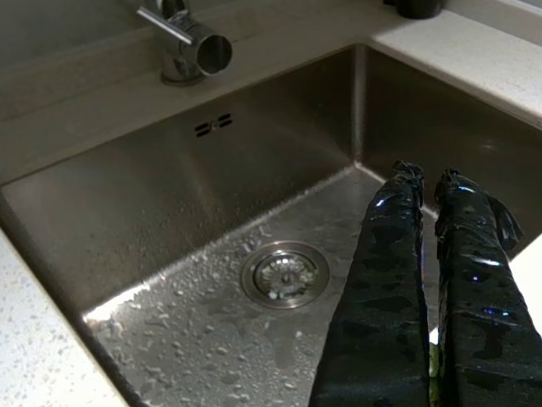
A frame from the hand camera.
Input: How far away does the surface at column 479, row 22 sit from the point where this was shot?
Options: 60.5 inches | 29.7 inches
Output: 29.7 inches
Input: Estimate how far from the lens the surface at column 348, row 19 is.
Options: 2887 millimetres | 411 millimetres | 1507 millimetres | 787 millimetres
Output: 787 millimetres
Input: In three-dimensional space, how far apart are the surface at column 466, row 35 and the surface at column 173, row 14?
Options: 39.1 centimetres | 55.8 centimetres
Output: 39.1 centimetres
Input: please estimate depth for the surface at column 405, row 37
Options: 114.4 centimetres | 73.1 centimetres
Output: 73.1 centimetres
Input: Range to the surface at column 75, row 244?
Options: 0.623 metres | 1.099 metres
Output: 0.623 metres
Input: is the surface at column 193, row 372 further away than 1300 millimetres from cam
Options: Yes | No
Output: No
